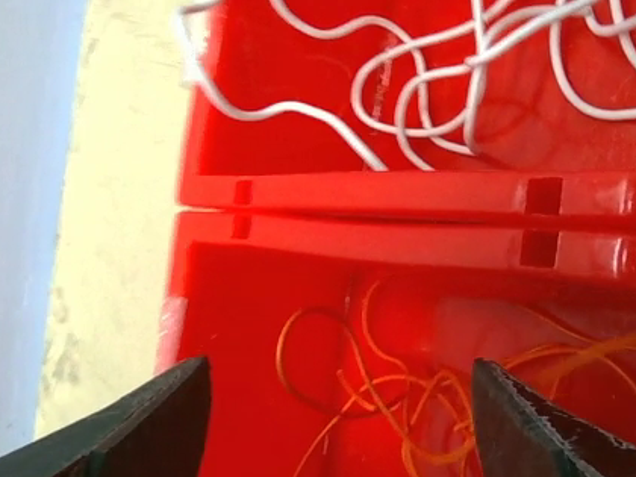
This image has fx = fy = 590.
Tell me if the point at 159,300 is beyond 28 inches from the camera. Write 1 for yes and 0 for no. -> 0
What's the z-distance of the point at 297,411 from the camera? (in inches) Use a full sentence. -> The distance from the camera to the point at 297,411 is 8.7 inches.
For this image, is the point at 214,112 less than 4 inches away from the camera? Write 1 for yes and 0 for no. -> 0
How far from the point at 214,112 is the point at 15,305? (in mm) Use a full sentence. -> The actual distance between the point at 15,305 and the point at 214,112 is close to 339 millimetres.
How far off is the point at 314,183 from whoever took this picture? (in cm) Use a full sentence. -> The point at 314,183 has a depth from the camera of 15.1 centimetres.
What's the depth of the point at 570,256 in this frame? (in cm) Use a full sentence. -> Along the camera's viewing axis, the point at 570,256 is 10.3 centimetres out.
